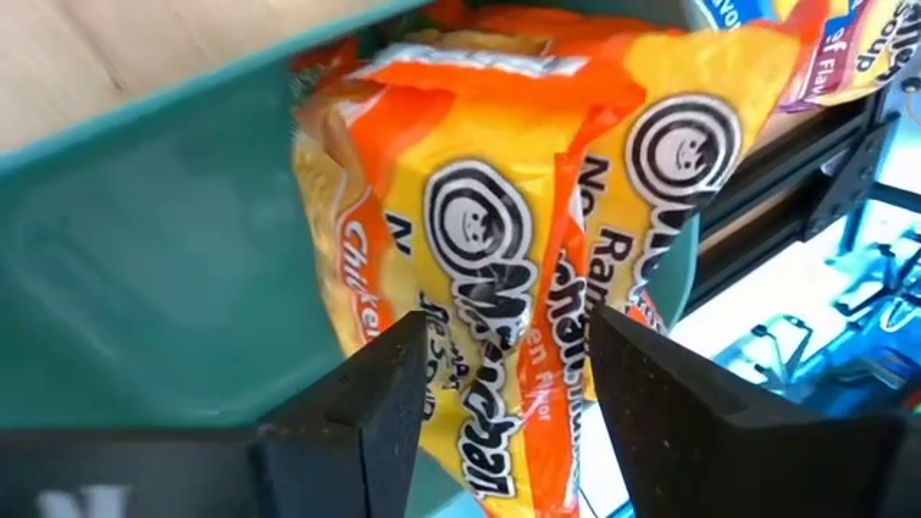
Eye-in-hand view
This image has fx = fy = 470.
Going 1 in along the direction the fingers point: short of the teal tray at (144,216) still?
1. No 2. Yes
2.
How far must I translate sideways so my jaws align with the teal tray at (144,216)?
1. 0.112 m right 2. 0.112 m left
2.
